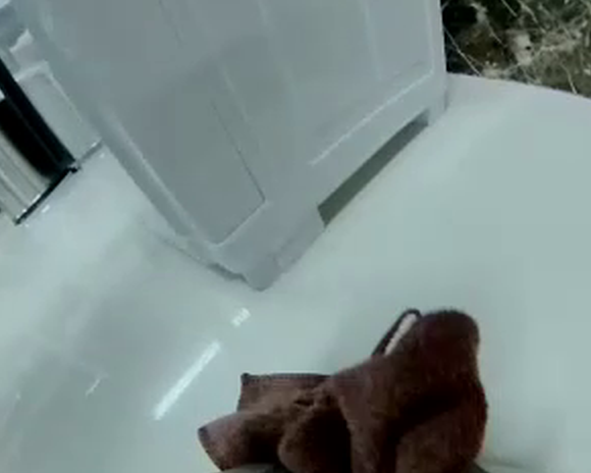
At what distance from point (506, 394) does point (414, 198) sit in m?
0.156

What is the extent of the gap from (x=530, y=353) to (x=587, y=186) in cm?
14.8

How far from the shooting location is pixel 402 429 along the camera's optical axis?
0.074 meters

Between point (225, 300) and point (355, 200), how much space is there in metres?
0.126

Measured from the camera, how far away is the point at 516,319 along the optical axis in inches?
4.88

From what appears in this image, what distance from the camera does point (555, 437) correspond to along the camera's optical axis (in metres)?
0.078

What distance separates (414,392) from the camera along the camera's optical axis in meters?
0.077

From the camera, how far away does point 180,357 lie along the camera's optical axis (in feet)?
0.688

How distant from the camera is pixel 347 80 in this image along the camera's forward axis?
0.732ft

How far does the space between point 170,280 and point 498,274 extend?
262 mm

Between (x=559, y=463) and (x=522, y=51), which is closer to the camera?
(x=559, y=463)

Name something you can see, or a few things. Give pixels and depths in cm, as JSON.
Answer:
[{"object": "cloth", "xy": [382, 455], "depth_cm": 7.2}]

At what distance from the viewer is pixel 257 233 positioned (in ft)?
0.693

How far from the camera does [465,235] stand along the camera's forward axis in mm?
177

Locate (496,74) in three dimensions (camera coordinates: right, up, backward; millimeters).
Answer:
(235, 219, -327)

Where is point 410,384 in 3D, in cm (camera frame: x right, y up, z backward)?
(3.3, -4.3, -7.9)

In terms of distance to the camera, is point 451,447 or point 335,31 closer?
point 451,447

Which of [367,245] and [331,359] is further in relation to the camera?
[367,245]
